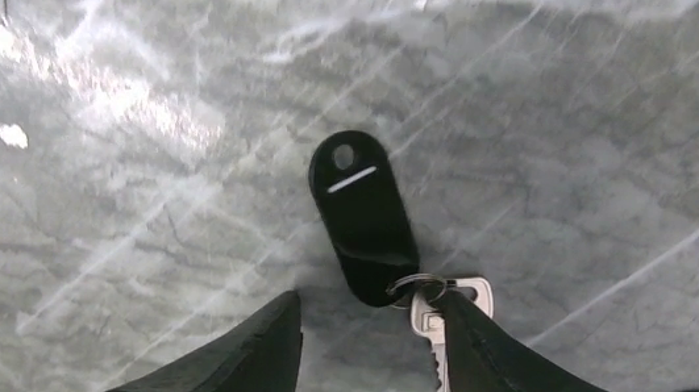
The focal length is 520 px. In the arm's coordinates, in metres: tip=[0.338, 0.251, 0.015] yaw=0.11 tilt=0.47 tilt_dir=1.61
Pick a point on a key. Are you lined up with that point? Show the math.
Key: pixel (427, 321)
Spot straight below the gripper: (370, 299)
Offset right in the picture ≈ 0.016 m
Offset up in the picture ≈ -0.006 m
Picture right, in the arm's axes = (cos(yaw), sin(yaw)) = (cos(0.11), sin(0.11)) = (0.994, 0.110)
Picture up, in the arm's axes = (-sin(yaw), cos(yaw)) = (-0.110, 0.994)
Move = offset right × picture right + offset up × picture up = 0.016 × (0.994, 0.110) + (-0.006) × (-0.110, 0.994) = (0.017, -0.004) m
Goal = tip + move = (0.338, 0.251) + (0.017, -0.004) = (0.355, 0.247) m
Distance to move = √(0.017² + (-0.004)²) = 0.017 m
Lined up (within 0.02 m)? 0.017 < 0.02, so yes
